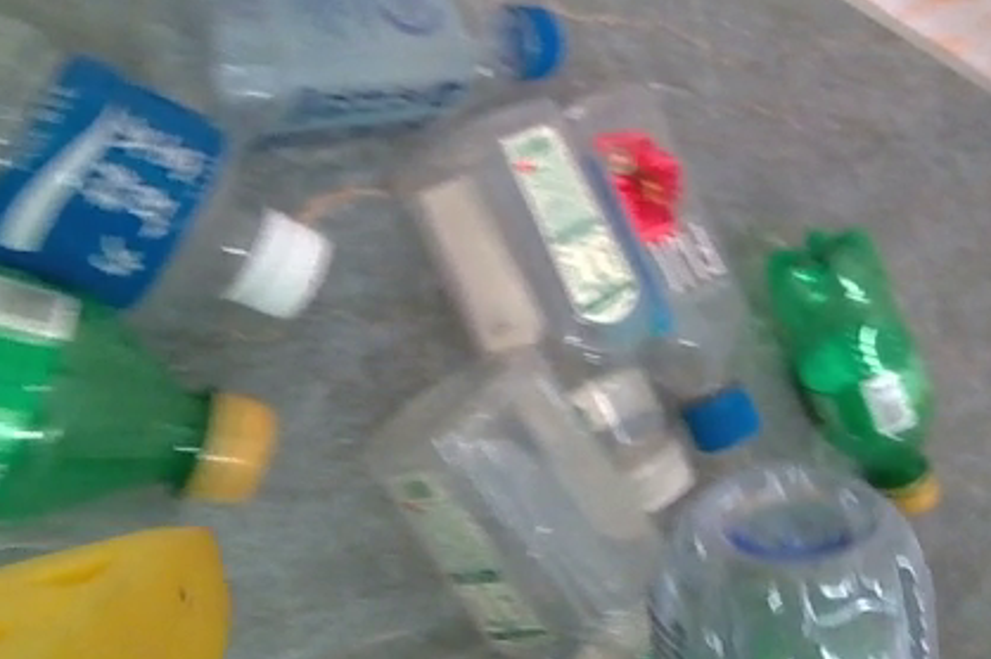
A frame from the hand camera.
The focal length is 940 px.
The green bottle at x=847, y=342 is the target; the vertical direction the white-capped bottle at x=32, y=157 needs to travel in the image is down.
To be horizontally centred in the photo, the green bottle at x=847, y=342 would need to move left.
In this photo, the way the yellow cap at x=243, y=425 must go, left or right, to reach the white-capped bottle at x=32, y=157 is left.
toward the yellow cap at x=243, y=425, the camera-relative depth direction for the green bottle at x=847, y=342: closer
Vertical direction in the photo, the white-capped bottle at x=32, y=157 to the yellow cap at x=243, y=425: down.
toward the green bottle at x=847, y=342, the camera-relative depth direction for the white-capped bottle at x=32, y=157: farther
